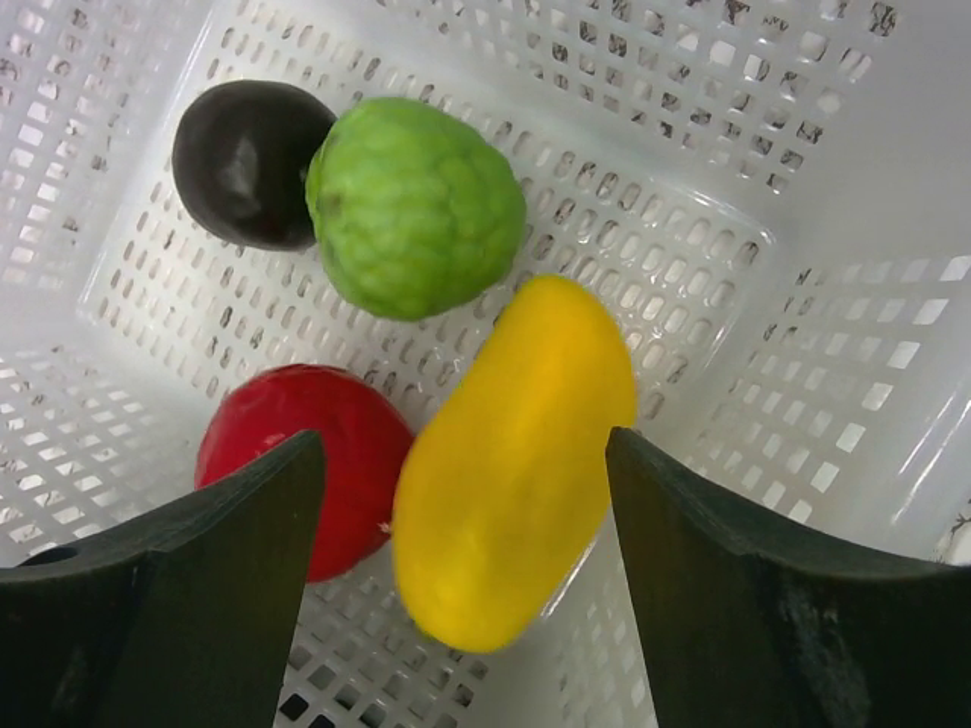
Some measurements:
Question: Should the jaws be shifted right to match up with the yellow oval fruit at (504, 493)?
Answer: Yes.

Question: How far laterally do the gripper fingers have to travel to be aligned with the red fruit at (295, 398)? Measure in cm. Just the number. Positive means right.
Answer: -5.5

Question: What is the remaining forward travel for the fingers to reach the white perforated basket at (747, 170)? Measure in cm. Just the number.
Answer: 9.3

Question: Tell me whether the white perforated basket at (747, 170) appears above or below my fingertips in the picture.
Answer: Above.

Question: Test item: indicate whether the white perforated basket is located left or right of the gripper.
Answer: right

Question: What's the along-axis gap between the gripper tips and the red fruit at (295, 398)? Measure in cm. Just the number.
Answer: 3.3

